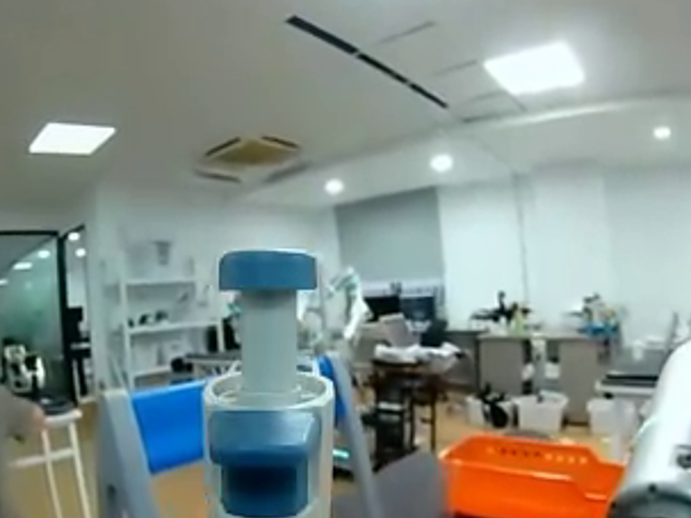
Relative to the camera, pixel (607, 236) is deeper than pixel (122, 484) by 4.34 m.
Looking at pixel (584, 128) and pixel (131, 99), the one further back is pixel (584, 128).
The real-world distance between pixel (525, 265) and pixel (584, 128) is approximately 1.95 m.
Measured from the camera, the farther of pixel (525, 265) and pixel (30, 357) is pixel (525, 265).
